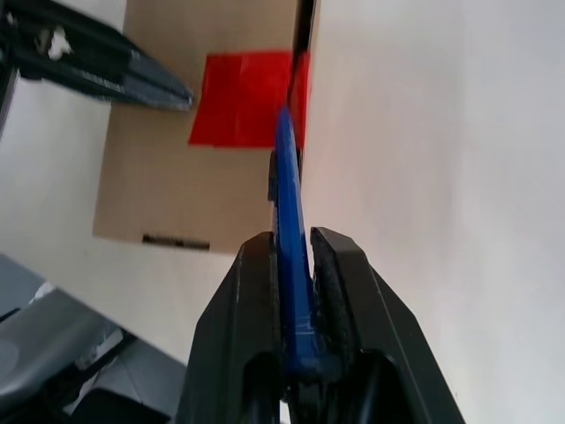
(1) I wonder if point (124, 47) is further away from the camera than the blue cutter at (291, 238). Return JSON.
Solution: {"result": true}
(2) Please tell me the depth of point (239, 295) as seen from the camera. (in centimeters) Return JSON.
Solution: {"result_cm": 6.6}
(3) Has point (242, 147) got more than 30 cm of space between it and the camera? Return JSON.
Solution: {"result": false}
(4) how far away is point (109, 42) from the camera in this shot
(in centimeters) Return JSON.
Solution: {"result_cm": 13.5}
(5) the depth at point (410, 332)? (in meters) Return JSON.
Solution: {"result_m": 0.061}
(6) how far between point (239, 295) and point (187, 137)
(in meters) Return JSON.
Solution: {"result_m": 0.101}
